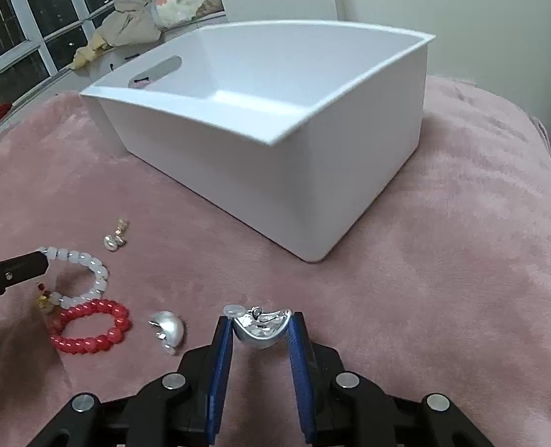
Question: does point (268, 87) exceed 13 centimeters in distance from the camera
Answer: yes

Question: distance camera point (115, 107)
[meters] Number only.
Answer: 0.224

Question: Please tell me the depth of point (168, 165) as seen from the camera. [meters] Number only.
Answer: 0.237

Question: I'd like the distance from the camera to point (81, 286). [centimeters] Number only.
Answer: 20.2

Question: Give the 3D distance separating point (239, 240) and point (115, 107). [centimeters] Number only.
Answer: 16.7

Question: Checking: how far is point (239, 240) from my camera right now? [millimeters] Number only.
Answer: 197

